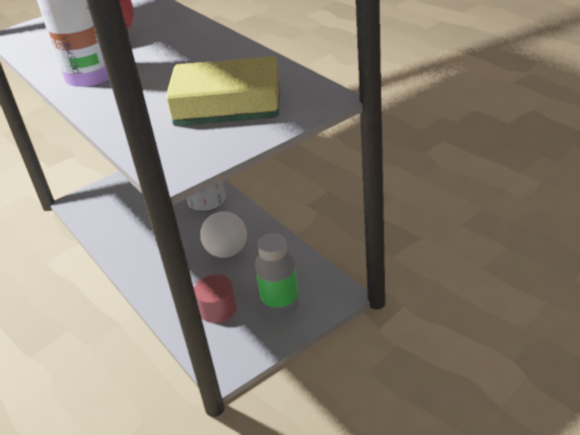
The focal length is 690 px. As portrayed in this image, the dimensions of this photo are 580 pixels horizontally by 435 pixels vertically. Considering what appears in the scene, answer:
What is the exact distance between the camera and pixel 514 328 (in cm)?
73.9

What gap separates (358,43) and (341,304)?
31.2cm

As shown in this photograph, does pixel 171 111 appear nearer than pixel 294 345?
Yes

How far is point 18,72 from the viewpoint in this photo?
0.751 meters

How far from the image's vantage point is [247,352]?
73.9 centimetres

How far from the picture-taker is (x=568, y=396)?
667mm

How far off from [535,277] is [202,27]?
476 mm

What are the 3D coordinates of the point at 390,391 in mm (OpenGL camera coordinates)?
(100, -173, -692)

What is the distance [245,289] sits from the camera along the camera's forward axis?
2.670 ft

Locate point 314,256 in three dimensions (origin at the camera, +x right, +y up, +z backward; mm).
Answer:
(30, -47, -848)

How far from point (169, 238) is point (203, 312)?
242 mm

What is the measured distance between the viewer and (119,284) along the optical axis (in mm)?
843

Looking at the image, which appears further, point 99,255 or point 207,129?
point 99,255

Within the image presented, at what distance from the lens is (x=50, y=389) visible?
0.737 m

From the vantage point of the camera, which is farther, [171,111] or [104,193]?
[104,193]

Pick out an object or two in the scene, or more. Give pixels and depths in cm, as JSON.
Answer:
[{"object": "sponge", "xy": [224, 91], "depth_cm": 60.1}, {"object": "cylinder", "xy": [216, 298], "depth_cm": 75.9}, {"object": "ball", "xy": [223, 234], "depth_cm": 82.4}]

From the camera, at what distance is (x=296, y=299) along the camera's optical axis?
0.775 meters

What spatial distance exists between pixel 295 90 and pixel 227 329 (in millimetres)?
280
